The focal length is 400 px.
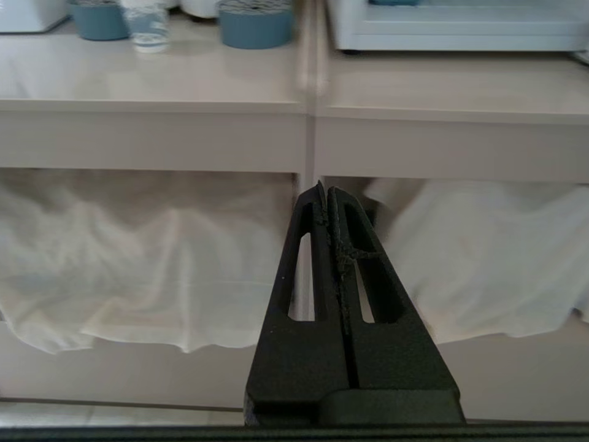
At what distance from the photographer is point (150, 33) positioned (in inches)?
22.77

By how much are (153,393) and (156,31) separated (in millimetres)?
841

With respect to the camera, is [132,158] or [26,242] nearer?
[132,158]

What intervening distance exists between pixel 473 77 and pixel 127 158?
47.0cm

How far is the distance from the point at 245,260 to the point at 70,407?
0.719 meters

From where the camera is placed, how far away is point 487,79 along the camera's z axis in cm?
52.4

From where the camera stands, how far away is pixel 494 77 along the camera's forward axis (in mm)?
527

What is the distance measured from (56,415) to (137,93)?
98.1 centimetres

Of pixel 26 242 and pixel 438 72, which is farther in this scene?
pixel 26 242

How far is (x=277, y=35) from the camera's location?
1.977ft

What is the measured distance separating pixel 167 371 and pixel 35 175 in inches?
20.46

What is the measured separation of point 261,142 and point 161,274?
1.322 ft

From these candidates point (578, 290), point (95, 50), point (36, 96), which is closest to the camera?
point (36, 96)

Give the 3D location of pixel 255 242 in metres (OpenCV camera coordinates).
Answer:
(-0.075, 0.040, 0.774)

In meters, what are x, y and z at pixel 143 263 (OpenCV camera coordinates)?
(-0.294, 0.083, 0.779)

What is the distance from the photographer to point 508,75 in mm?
531

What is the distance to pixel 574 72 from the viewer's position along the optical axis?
0.544 metres

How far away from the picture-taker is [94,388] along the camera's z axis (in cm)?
100.6

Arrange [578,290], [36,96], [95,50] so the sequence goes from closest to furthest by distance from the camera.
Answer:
[36,96], [95,50], [578,290]

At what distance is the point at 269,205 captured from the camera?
30.90 inches

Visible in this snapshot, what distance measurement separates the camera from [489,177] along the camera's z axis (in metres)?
0.526

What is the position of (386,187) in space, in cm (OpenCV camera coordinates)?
(17.1, -6.2, 74.0)

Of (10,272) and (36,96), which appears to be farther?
(10,272)
